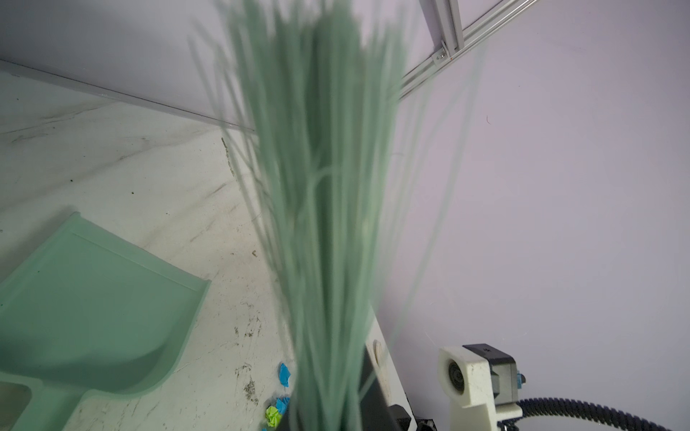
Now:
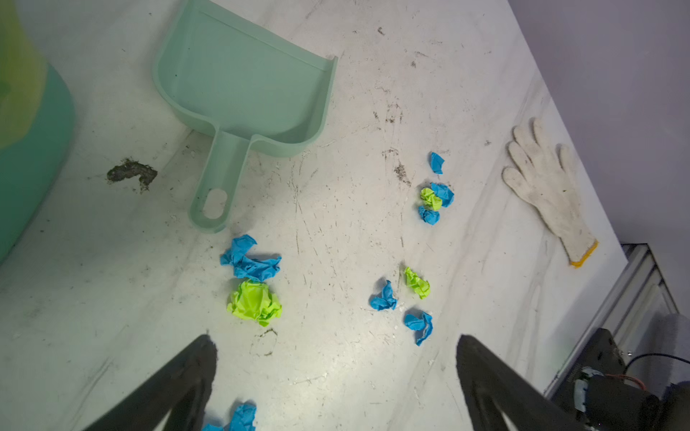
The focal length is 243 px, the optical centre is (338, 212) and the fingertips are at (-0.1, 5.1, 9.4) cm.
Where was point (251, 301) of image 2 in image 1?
out of view
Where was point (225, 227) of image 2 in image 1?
out of view
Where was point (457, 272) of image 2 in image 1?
out of view
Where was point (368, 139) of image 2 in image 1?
[223, 358]
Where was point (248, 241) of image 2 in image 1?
out of view
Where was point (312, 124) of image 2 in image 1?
[162, 359]
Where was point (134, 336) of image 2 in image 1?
out of view
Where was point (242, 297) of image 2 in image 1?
out of view
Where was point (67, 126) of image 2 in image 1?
out of view
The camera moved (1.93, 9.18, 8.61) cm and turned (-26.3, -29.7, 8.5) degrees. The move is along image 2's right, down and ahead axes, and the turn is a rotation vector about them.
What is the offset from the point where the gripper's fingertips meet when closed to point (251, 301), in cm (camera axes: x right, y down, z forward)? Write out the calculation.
Same point in image 1: out of view, so can't triangulate
Depth by eye: about 19.8 cm
Right of the camera: about -7.1 cm
Down from the camera: about 6.8 cm
From the fingertips = (right, down, depth) - fingertips = (-7.1, 6.8, 19.8) - (-0.1, 5.1, 9.4) = (-7.0, 1.7, 10.4) cm
Would closing now pinch that exact spot? no
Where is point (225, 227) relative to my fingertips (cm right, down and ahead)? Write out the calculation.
Same point in image 1: out of view, so can't triangulate
Depth by eye: about 17.1 cm
Right of the camera = (x - centre x) * depth / focal length = (225 - 338) * 17.1 / 243 = -8.0 cm
Down from the camera = (y - centre y) * depth / focal length = (227 - 212) * 17.1 / 243 = 1.1 cm
From the fingertips = (right, down, depth) - fingertips = (-8.0, 1.1, 17.1) - (-0.1, 5.1, 9.4) = (-7.9, -4.0, 7.7) cm
Would closing now pinch that exact spot? no
